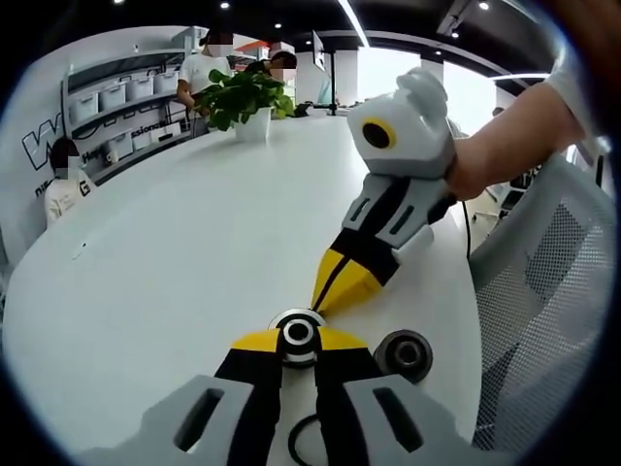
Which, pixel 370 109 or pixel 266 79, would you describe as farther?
pixel 266 79

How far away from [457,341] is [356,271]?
115 mm

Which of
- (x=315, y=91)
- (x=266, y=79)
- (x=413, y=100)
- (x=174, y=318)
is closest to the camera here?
(x=413, y=100)

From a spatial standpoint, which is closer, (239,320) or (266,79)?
(239,320)

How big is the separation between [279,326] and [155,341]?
0.12 meters

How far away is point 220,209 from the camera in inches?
11.75

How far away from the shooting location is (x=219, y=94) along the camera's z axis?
51.9 centimetres

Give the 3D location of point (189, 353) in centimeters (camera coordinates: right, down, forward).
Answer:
(-9.4, 9.4, 12.4)

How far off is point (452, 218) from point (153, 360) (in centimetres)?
41.4

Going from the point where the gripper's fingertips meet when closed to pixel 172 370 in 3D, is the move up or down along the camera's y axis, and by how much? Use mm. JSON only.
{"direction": "down", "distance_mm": 47}

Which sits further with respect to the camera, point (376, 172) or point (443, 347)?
point (376, 172)

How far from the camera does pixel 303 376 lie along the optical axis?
0.381ft

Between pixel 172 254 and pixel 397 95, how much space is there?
28.4 centimetres

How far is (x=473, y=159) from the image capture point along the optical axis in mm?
133

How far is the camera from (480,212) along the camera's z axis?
1774 mm

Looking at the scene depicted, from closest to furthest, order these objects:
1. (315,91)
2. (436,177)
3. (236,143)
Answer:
(436,177)
(236,143)
(315,91)

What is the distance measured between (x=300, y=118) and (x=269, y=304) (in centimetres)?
150.7

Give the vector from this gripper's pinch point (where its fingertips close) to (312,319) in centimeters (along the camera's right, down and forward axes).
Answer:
(0.0, -0.1, 1.7)

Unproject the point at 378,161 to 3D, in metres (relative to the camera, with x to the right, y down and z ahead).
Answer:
(0.060, -0.063, 0.158)

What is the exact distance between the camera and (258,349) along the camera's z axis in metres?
0.09

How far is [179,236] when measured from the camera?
0.806 ft

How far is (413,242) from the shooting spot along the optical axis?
12.2 centimetres

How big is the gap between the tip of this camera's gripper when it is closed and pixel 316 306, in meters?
0.04

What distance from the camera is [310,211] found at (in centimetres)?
28.2

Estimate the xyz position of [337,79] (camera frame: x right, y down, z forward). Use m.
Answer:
(0.768, -4.057, 4.136)

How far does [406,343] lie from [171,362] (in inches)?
7.01

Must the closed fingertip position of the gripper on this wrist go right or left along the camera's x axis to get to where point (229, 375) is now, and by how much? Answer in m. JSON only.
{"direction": "left", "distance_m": 0.034}
